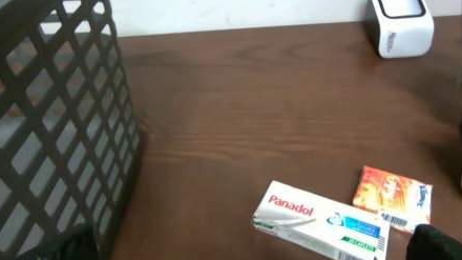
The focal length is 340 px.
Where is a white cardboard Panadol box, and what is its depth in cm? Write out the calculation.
Pixel: (329, 226)
Edges: (261, 201), (386, 249)
Apparent span = √((386 − 261)² + (249 − 201)²) = 134 px
Actual span ≈ 12.6 cm
Depth = focal length × actual span / apparent span = 340 × 12.6 / 134 = 32.0 cm
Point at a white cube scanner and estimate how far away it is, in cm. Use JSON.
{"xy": [399, 20], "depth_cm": 53.5}
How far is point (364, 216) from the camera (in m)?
0.34
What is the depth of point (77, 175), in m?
0.26
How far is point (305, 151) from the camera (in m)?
0.44
